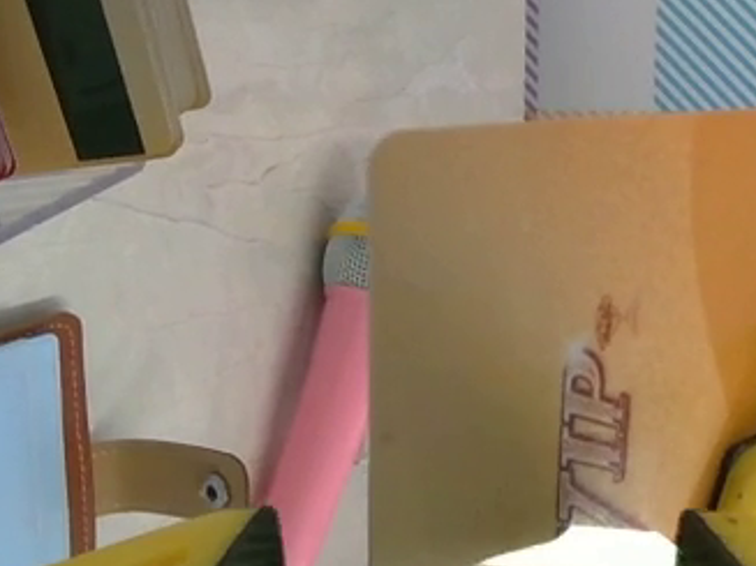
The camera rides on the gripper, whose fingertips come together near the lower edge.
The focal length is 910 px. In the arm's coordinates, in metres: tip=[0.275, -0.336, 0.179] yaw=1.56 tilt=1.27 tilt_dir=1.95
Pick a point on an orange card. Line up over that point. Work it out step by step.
Orange card: at (556, 354)
Going straight down, the gripper lands at: (480, 558)
Error right in the image ≈ 0.001 m
Error up in the image ≈ 0.022 m
Image right, in the arm's axes = (cos(yaw), sin(yaw)) = (cos(1.56), sin(1.56)) = (0.011, 1.000)
Image up, in the arm's axes = (-sin(yaw), cos(yaw)) = (-1.000, 0.011)
Move = error right × image right + error up × image up = 0.001 × (0.011, 1.000) + 0.022 × (-1.000, 0.011) = (-0.022, 0.001) m
Target = tip + move = (0.275, -0.336) + (-0.022, 0.001) = (0.253, -0.335) m
Distance to move = √((-0.022)² + 0.001²) = 0.022 m
Lined up before moving (within 0.02 m)? 0.022 ≥ 0.02, so no
